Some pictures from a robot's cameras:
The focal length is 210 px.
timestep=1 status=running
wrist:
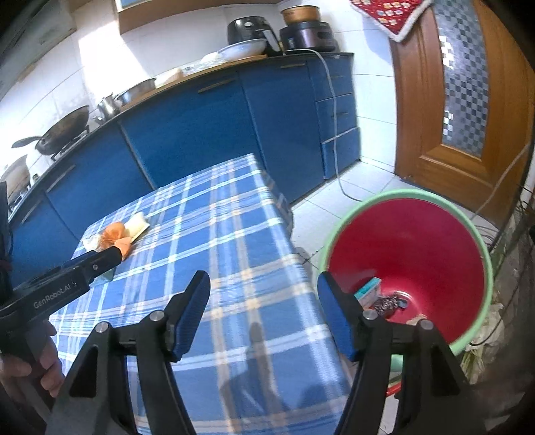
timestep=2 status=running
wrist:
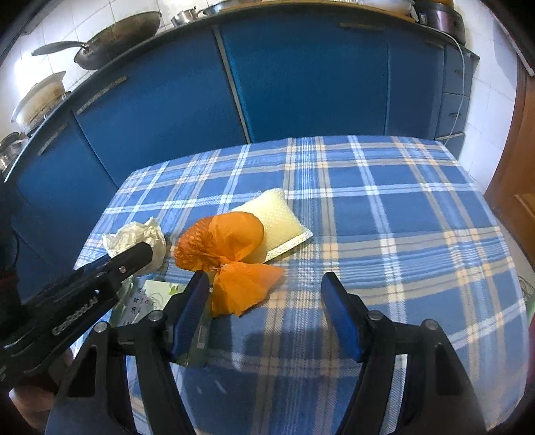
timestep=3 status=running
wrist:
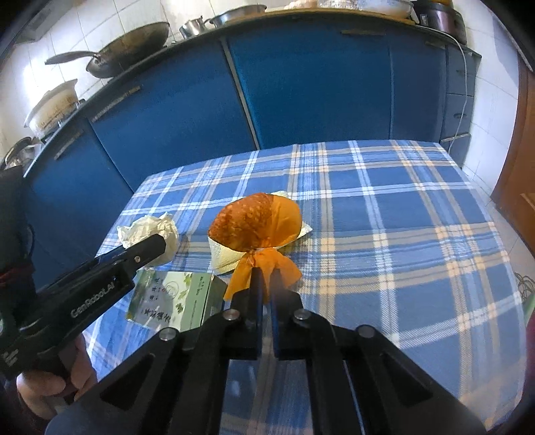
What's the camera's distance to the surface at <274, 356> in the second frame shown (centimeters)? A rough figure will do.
Roughly 11 cm from the viewpoint.

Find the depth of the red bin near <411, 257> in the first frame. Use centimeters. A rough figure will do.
Somewhere near 32 cm.

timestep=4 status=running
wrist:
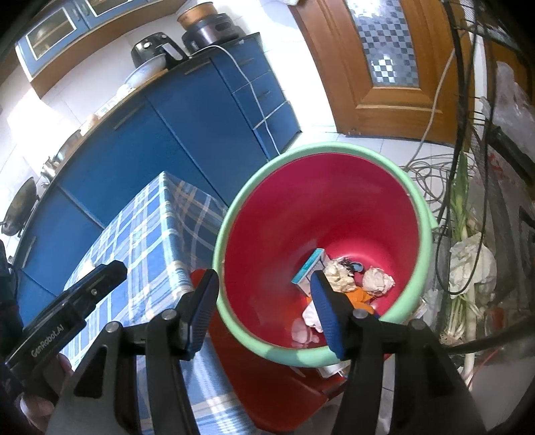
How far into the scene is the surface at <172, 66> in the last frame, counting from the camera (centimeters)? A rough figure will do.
About 65 cm from the camera.

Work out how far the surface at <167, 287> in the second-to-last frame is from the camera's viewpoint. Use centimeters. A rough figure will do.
The surface at <167, 287> in the second-to-last frame sits about 15 cm away.

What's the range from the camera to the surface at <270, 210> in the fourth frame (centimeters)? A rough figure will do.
Approximately 31 cm.

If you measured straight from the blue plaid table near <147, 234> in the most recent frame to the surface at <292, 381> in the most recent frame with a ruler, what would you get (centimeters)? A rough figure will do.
Straight line: 33 cm.

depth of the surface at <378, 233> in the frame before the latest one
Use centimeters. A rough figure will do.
That's 16 cm.

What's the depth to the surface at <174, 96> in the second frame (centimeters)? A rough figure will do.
Around 35 cm.

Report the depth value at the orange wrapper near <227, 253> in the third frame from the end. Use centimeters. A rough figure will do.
13 cm, roughly.

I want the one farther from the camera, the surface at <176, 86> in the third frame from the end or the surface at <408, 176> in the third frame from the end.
The surface at <176, 86> in the third frame from the end sits farther back.

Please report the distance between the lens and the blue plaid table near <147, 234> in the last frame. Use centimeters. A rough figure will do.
The depth is 29 cm.

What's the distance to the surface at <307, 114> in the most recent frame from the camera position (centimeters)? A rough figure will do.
Roughly 122 cm from the viewpoint.

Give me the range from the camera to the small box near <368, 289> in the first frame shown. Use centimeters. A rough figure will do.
About 37 cm from the camera.

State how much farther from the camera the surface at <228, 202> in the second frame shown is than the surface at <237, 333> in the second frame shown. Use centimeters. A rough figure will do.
The surface at <228, 202> in the second frame shown is 9 cm farther back.

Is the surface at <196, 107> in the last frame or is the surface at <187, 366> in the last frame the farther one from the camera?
It would be the surface at <196, 107> in the last frame.

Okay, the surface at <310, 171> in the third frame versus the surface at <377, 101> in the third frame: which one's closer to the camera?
The surface at <310, 171> in the third frame.

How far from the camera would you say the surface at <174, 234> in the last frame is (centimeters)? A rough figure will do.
Approximately 26 cm.

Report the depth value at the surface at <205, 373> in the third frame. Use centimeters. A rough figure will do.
The camera is 5 cm from the surface at <205, 373> in the third frame.

